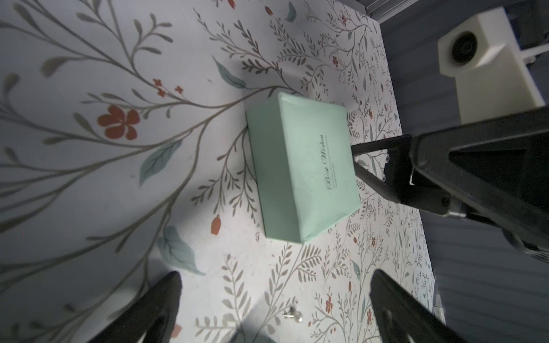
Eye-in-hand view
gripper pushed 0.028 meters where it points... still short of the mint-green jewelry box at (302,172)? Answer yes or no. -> Yes
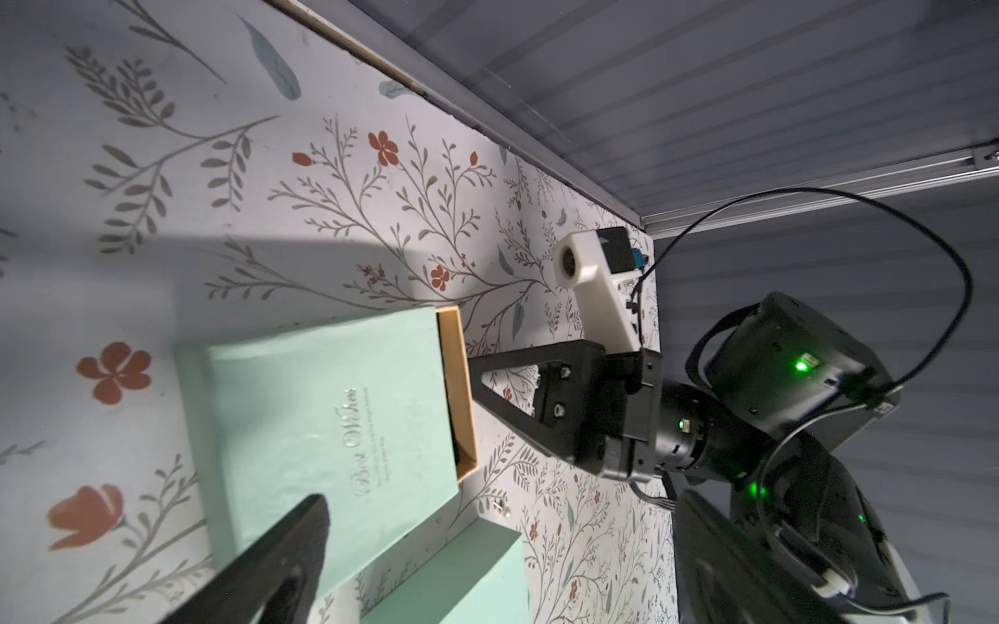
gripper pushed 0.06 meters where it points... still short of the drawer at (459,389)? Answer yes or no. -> Yes
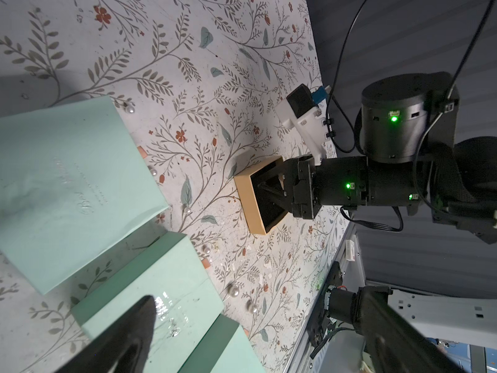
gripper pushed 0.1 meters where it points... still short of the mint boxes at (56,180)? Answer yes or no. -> No
